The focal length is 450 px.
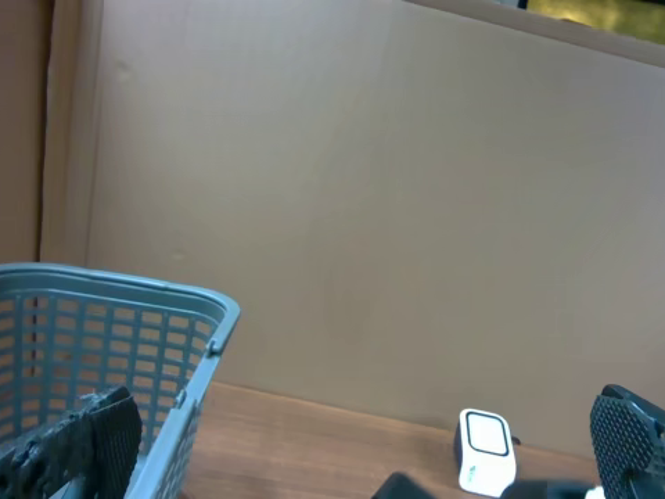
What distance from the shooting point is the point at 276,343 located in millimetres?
894

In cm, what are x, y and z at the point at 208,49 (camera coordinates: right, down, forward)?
(-21.3, -34.7, 79.5)

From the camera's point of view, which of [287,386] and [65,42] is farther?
[287,386]

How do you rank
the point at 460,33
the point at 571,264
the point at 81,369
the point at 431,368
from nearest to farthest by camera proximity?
the point at 81,369, the point at 460,33, the point at 571,264, the point at 431,368

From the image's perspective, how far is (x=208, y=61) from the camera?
2.623 feet

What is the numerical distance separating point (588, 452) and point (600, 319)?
0.285 meters

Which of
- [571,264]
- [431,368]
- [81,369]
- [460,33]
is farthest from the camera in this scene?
[431,368]

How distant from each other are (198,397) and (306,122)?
54.6 centimetres

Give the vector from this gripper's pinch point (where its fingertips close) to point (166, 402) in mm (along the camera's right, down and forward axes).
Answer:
(-236, 180, 550)

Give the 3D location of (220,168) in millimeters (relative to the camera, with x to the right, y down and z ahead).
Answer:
(-200, -147, 836)

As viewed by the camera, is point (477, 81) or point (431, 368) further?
point (431, 368)

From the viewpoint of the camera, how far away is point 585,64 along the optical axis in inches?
28.36

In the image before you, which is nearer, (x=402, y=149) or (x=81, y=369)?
(x=81, y=369)

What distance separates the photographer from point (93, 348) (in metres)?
0.622

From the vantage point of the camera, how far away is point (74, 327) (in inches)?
24.24

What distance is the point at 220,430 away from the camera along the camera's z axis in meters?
0.782

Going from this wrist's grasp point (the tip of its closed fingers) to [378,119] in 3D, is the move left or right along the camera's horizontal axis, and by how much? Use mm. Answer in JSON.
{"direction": "right", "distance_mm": 75}

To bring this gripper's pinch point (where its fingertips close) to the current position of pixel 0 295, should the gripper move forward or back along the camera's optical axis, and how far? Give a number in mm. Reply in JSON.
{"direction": "forward", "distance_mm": 465}

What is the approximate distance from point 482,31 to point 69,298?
74.0 cm

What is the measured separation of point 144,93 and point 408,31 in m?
0.475

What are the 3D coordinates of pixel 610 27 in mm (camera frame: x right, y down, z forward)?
(1344, -1078, 2048)

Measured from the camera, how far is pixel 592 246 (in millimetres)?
779

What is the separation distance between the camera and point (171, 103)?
2.698 ft

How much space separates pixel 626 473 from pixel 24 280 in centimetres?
66.1

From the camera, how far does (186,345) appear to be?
616 mm

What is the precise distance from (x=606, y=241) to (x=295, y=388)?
0.654m

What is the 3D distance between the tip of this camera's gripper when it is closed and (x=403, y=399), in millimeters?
845
